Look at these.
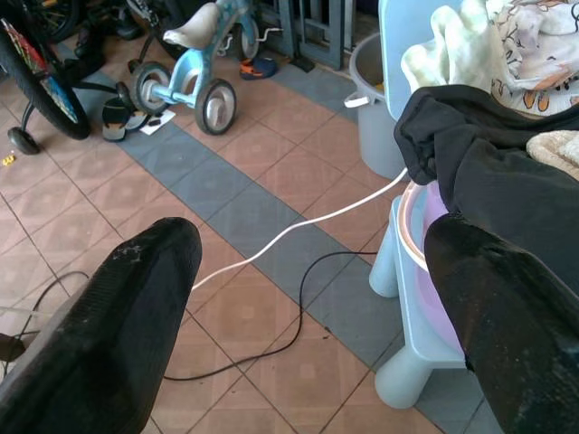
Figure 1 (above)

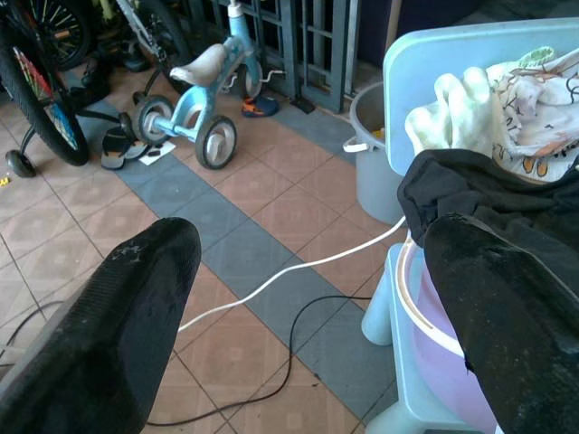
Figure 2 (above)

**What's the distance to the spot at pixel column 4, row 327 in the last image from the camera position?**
~90.9 centimeters

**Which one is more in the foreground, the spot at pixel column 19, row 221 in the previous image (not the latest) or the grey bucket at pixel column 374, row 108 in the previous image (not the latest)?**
the grey bucket at pixel column 374, row 108 in the previous image (not the latest)

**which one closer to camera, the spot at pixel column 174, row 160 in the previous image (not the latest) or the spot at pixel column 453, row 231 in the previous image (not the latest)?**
the spot at pixel column 453, row 231 in the previous image (not the latest)

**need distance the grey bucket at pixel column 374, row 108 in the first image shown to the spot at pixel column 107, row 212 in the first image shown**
~80.3 centimeters

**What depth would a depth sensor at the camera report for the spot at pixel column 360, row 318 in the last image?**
~88.2 centimeters

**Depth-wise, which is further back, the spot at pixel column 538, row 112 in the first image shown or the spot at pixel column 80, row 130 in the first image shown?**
the spot at pixel column 80, row 130 in the first image shown

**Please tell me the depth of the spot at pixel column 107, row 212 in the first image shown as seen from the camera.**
~106.8 centimeters

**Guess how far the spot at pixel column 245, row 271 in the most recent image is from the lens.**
~96.9 centimeters

